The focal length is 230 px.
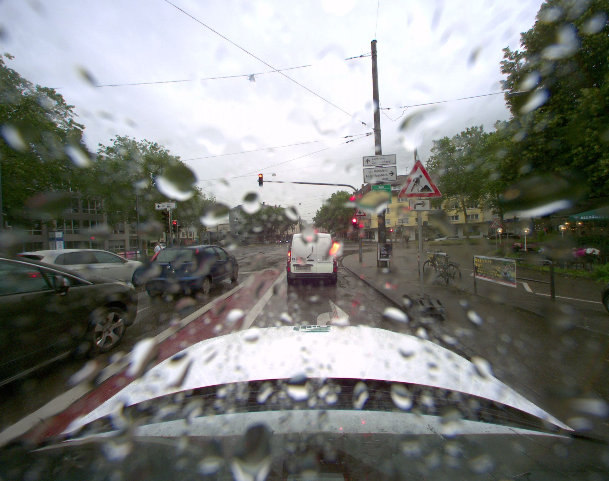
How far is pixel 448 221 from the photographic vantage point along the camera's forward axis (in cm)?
5300

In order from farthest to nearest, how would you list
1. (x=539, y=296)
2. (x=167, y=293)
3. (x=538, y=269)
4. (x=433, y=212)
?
(x=433, y=212), (x=538, y=269), (x=539, y=296), (x=167, y=293)

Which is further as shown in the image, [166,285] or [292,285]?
[292,285]

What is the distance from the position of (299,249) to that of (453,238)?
35516mm

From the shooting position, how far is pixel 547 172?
1459cm

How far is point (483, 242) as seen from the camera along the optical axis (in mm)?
31488

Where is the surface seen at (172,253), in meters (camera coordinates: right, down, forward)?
(-3.67, 0.37, 6.16)

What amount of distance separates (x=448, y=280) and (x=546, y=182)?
15.6 m

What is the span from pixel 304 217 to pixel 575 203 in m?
22.7

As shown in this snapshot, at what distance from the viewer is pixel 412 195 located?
14.4 feet

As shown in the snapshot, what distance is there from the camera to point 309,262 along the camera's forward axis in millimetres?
7517

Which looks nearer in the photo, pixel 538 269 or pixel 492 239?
pixel 538 269

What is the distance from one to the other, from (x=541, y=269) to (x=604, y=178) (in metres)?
5.82

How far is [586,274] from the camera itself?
9.55 metres

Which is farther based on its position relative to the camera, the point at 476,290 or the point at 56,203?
the point at 56,203

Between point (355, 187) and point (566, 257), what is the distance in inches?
458

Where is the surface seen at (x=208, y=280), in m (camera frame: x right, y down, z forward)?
(-2.89, 1.18, 6.58)

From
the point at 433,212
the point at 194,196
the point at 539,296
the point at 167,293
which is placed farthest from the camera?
the point at 433,212

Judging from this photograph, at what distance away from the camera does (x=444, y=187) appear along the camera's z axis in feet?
106

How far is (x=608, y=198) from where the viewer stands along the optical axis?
61.4 ft

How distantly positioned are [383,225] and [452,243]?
26.3 m

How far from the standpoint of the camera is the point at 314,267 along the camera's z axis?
750cm

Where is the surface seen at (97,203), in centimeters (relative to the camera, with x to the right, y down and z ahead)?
(-3620, -599, 3909)
